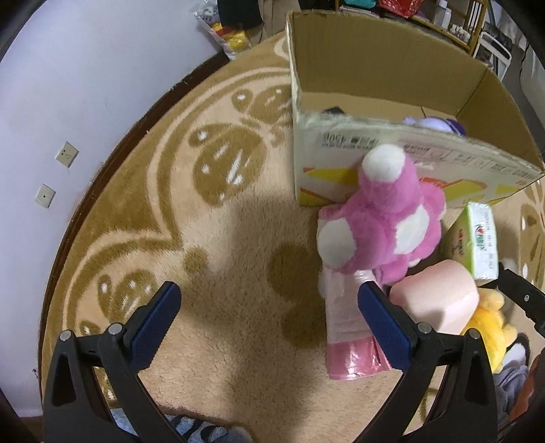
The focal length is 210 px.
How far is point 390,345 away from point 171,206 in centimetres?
21.7

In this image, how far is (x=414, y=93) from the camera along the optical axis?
6.32 inches

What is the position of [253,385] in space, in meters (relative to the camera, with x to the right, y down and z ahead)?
(-0.014, 0.138, 0.139)

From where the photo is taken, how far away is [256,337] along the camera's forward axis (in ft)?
0.498

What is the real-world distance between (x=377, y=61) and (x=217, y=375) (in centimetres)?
32.1

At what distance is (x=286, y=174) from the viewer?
7.75 inches

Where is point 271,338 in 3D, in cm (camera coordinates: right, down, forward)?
(0.2, 9.3, 15.1)

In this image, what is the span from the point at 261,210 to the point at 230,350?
0.412 ft

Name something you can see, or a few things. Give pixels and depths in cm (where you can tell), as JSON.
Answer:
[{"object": "open cardboard box", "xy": [335, 162]}, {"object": "purple soft toy", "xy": [439, 124]}, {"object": "pale pink soft block", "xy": [439, 300], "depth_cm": 9.7}, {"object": "yellow dog plush", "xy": [491, 320]}, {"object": "green tissue pack", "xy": [480, 238]}, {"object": "pink plastic pack", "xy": [347, 327]}]

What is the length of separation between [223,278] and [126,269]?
4.66 inches

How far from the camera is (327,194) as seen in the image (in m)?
0.158

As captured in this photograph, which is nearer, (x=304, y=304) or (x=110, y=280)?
(x=304, y=304)

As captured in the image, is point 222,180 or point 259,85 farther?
point 259,85

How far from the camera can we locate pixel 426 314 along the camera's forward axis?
9.8cm

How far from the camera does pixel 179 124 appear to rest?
24.4 centimetres

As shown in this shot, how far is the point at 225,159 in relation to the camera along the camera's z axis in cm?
21.2

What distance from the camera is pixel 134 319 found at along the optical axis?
0.219ft

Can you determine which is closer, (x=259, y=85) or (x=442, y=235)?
(x=442, y=235)
